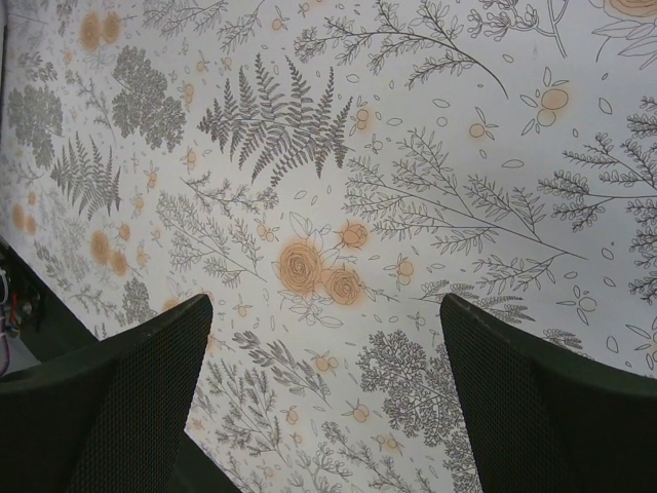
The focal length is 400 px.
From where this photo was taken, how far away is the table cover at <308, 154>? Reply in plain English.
The table cover at <308, 154> lies at roughly 12.0 inches from the camera.

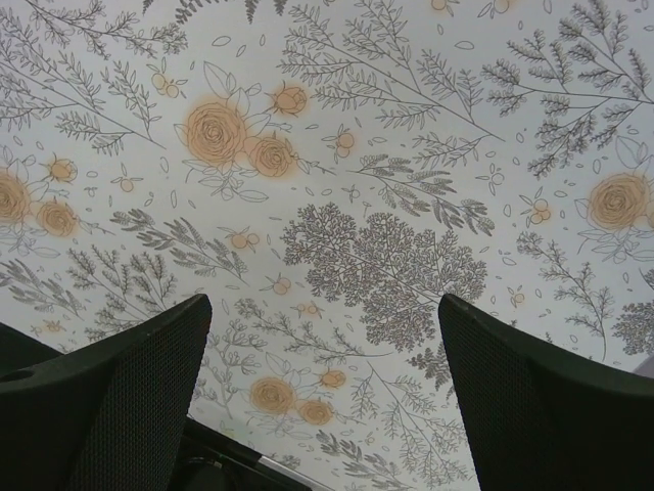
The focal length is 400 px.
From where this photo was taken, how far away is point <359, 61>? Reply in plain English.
Point <359, 61> lies at roughly 9.9 inches from the camera.

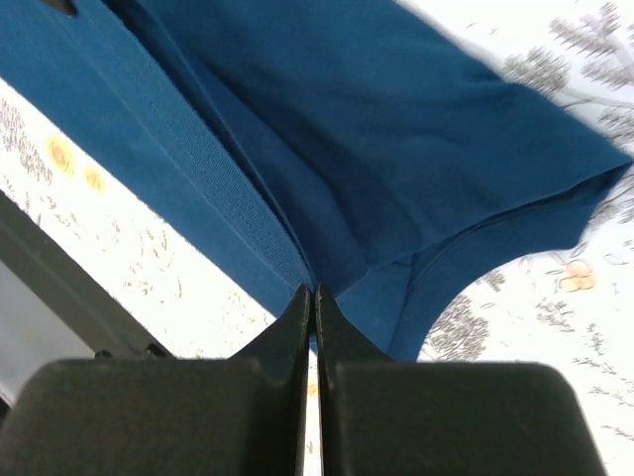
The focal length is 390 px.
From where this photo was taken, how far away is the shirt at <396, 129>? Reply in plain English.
The shirt at <396, 129> lies at roughly 7.0 inches from the camera.

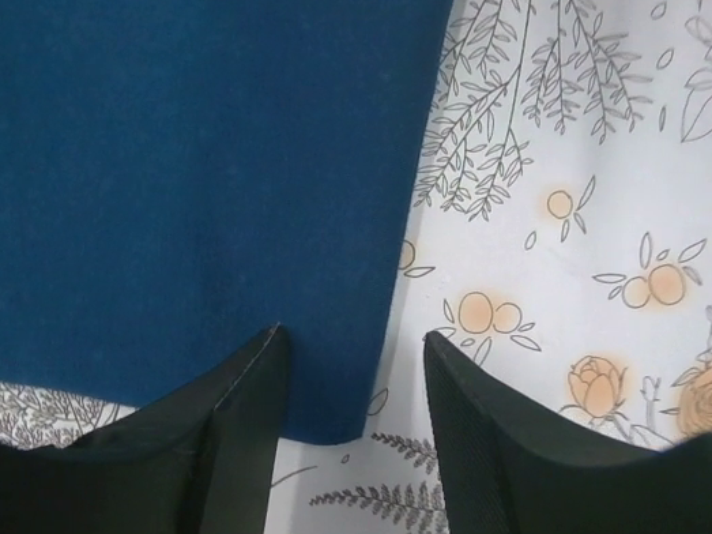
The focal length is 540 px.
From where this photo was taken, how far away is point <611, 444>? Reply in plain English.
Point <611, 444> lies at roughly 2.9 inches from the camera.

